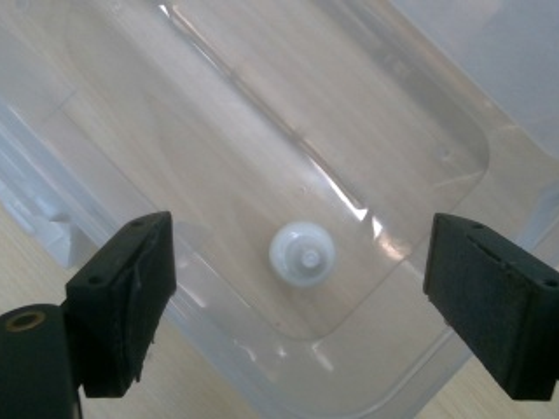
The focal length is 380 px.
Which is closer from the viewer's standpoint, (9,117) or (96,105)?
(9,117)

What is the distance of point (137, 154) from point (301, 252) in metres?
0.117

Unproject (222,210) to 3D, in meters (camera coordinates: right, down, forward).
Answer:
(-0.034, 0.000, 0.228)

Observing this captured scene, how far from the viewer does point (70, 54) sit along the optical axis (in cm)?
23.0

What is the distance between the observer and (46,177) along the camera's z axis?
128 millimetres

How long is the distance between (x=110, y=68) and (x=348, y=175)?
161mm

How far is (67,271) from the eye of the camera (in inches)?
8.68

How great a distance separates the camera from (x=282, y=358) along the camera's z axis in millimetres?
223

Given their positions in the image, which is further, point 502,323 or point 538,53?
point 538,53

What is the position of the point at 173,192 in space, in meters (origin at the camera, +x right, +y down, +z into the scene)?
(-0.064, -0.010, 0.227)

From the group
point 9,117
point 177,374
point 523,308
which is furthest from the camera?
point 177,374

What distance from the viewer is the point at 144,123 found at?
0.752 feet

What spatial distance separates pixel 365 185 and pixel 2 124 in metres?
0.183

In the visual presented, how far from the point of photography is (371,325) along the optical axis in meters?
0.227

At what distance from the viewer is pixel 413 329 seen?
0.749 ft

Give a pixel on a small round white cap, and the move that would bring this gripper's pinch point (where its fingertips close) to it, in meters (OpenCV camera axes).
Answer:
[301, 254], offset (0.006, 0.016, 0.080)

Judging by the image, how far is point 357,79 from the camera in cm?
23.6

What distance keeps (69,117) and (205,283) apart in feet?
0.433
